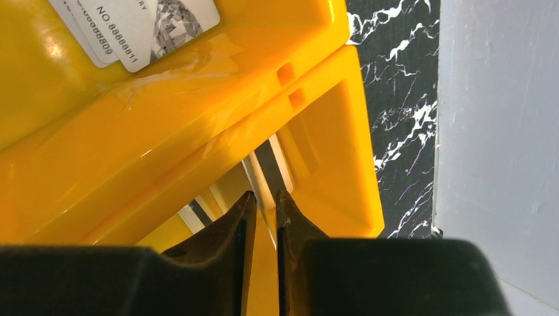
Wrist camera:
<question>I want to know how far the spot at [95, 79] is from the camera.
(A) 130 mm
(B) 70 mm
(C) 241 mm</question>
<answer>(A) 130 mm</answer>
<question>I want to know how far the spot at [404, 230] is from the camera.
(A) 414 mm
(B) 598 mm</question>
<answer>(A) 414 mm</answer>
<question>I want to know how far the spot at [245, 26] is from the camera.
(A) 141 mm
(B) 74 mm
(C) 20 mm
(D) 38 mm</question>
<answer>(A) 141 mm</answer>
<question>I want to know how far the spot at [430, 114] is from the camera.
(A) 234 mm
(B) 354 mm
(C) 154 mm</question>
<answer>(B) 354 mm</answer>
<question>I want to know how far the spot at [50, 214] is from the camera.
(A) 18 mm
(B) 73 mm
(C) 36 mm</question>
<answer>(B) 73 mm</answer>
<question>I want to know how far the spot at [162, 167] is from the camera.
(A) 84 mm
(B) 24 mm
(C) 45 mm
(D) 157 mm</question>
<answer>(A) 84 mm</answer>
